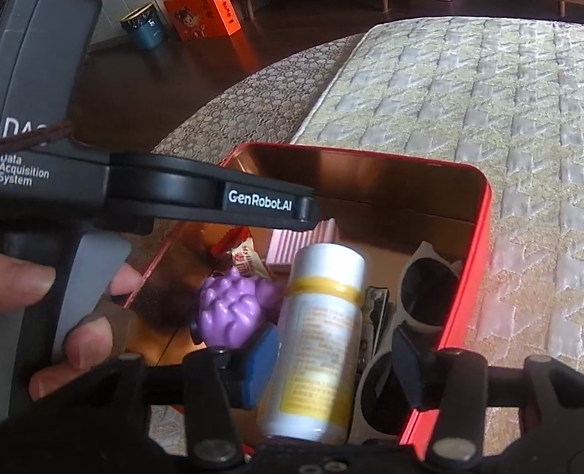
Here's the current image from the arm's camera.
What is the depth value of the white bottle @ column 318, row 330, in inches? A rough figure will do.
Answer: about 8 in
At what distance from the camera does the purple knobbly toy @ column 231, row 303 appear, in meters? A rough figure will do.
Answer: about 0.22 m
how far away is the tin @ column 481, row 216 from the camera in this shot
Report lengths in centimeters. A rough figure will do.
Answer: about 18 cm
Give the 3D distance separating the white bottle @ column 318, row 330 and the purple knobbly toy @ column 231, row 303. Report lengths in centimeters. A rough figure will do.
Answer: about 6 cm
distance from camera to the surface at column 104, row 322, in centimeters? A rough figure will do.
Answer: about 15 cm
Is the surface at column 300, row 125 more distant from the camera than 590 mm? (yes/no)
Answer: no
